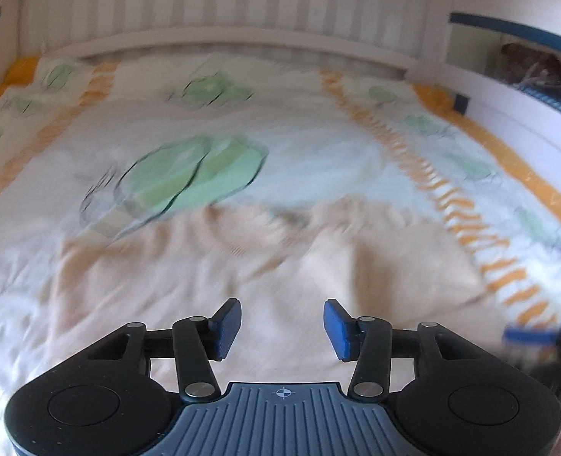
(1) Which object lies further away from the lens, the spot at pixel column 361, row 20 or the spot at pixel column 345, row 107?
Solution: The spot at pixel column 361, row 20.
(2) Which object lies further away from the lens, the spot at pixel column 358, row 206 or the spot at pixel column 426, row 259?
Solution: The spot at pixel column 358, row 206.
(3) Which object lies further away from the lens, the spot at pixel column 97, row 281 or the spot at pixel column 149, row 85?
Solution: The spot at pixel column 149, row 85.
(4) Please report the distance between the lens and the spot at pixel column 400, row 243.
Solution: 309 millimeters.
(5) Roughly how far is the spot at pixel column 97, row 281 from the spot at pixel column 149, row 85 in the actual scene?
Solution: 833 millimeters.
